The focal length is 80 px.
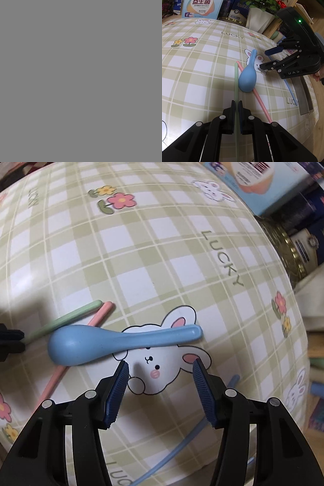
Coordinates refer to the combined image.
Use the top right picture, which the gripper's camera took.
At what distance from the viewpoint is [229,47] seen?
0.209 metres

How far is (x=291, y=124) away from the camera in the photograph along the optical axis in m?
0.164

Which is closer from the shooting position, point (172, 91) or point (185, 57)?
point (172, 91)

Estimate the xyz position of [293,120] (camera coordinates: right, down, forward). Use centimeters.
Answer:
(16.2, 12.1, 17.6)

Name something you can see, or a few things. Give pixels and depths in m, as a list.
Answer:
- green chopstick (236, 79): 0.158 m
- white plant pot (260, 21): 0.348 m
- blue spoon (247, 77): 0.147 m
- pink chopstick (261, 104): 0.152 m
- table (186, 77): 0.112 m
- grey metal tray (301, 94): 0.227 m

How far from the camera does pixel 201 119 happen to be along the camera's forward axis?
0.304ft

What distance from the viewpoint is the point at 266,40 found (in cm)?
40.2

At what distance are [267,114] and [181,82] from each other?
0.179 m

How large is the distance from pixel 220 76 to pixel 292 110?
23.2 centimetres

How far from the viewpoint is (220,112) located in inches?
4.40

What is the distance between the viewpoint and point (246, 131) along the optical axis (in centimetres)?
6.5

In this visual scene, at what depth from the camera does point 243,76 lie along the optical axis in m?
0.149

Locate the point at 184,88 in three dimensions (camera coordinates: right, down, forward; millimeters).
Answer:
(-98, 12, 103)

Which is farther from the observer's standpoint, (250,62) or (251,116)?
(250,62)

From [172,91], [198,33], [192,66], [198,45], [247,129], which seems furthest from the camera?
[198,33]

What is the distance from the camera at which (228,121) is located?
0.244ft

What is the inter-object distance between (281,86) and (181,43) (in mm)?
321

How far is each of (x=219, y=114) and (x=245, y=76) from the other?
85mm
